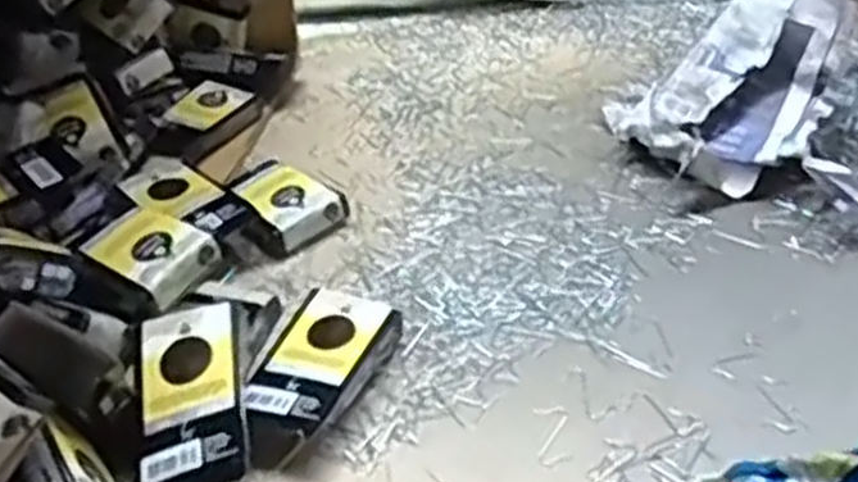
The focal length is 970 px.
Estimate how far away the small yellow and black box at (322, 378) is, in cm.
50.9
